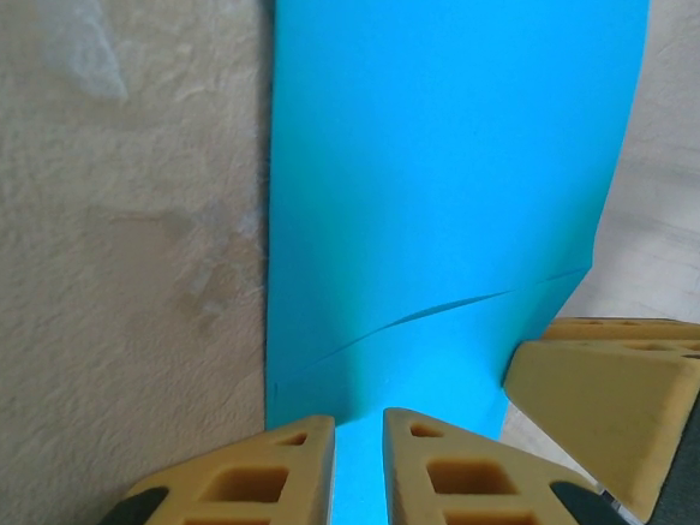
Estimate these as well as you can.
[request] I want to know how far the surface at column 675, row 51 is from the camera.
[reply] 0.156 metres
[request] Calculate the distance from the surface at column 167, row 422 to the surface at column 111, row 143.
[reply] 0.039 metres
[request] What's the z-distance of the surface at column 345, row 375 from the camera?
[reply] 0.090 metres
